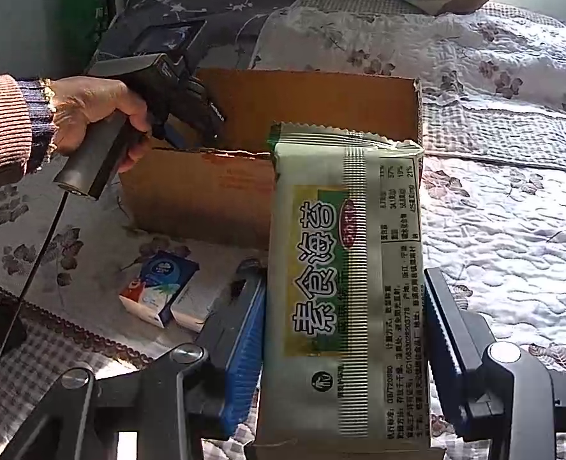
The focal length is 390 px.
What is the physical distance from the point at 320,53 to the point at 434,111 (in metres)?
0.31

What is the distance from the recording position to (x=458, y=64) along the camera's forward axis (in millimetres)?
736

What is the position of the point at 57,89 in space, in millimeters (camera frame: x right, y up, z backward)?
(-180, 100, -256)

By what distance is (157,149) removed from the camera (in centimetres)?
38.8

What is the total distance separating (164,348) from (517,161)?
1.815 ft

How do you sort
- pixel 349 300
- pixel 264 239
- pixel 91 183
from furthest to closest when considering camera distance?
pixel 264 239
pixel 91 183
pixel 349 300

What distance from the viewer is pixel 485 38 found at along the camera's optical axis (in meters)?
0.75

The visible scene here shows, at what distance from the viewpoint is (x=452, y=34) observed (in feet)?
2.50

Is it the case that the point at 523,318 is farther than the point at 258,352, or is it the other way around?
the point at 523,318

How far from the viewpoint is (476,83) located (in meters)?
0.73

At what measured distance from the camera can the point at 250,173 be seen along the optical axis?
371mm

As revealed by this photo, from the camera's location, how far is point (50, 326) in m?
0.36

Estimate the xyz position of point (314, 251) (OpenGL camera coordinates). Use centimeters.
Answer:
(0.9, -0.6, -11.5)

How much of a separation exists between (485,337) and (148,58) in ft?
1.06

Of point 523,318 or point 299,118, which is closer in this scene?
point 523,318

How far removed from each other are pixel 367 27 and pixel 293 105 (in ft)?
1.35

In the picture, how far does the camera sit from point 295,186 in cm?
12.5

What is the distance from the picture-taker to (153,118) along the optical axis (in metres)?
0.35

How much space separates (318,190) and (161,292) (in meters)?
0.28

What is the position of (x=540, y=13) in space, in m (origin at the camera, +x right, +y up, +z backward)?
(0.864, 0.726, -0.976)

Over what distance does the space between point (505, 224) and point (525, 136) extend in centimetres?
26.8

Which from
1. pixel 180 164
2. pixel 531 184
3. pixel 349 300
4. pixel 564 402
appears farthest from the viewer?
pixel 531 184
